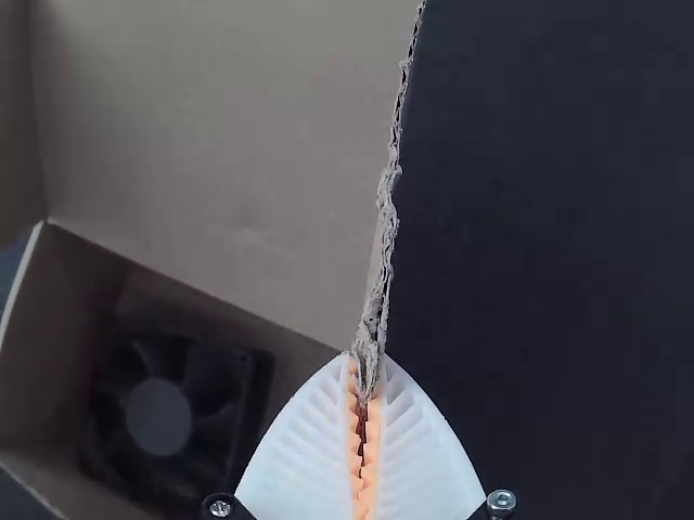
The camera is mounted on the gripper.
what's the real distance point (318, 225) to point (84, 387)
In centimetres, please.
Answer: 20.2
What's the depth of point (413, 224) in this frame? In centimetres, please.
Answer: 31.0
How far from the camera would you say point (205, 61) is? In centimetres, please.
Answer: 19.1
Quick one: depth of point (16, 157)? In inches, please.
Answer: 8.6
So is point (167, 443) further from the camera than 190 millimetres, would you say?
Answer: yes
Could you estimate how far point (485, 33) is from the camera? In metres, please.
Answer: 0.329
